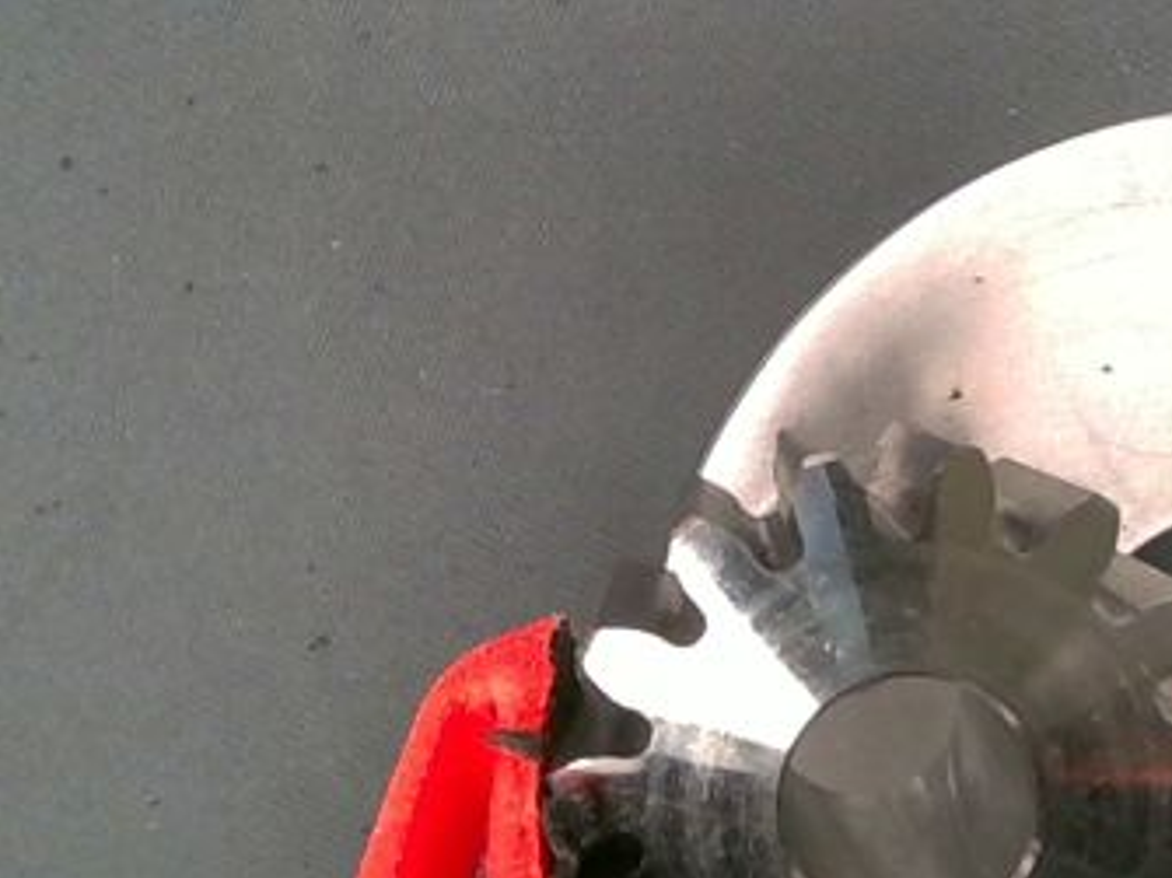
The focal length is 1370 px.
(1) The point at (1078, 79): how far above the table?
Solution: It's 0.000 m up.
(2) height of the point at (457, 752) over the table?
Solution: Its height is 0.075 m.
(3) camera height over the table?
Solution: The camera is at 0.155 m.
